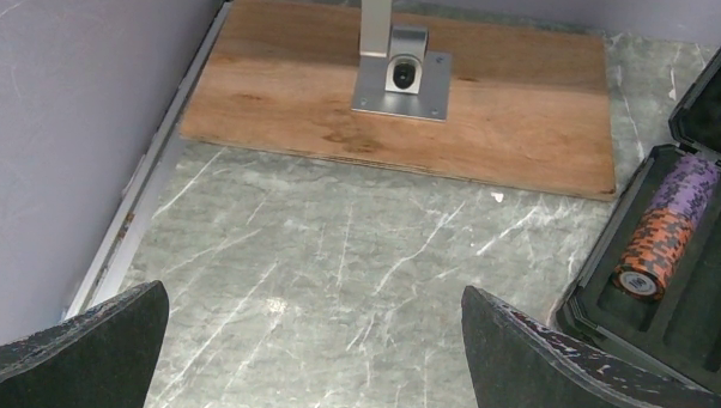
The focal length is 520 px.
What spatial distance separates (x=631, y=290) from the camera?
422mm

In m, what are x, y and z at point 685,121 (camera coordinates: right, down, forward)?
(0.298, -0.075, 0.493)

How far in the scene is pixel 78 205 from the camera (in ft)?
1.542

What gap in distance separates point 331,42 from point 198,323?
1.153ft

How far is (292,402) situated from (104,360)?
32.3cm

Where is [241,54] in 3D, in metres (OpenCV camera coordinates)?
(-0.136, -0.169, 0.590)

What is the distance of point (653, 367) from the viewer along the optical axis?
38.2cm

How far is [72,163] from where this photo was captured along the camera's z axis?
17.90 inches

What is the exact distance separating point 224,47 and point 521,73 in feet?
1.099

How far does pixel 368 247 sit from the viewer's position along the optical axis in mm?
481

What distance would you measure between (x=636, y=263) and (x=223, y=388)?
0.341 metres

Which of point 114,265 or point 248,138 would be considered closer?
point 114,265

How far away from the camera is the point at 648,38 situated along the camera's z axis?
0.644 meters

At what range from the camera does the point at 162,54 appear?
57.8 cm

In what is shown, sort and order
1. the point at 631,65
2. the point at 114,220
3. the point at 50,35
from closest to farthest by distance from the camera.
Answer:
the point at 50,35, the point at 114,220, the point at 631,65

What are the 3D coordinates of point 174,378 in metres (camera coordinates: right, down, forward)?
(-0.154, 0.144, 0.410)

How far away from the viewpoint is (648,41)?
2.100ft

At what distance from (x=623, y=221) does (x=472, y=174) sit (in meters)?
0.140

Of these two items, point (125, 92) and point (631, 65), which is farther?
point (631, 65)

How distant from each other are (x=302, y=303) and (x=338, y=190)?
0.122 metres

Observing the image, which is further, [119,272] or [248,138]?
[248,138]

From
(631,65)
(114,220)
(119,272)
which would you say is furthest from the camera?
(631,65)

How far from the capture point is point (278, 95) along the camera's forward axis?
560 millimetres
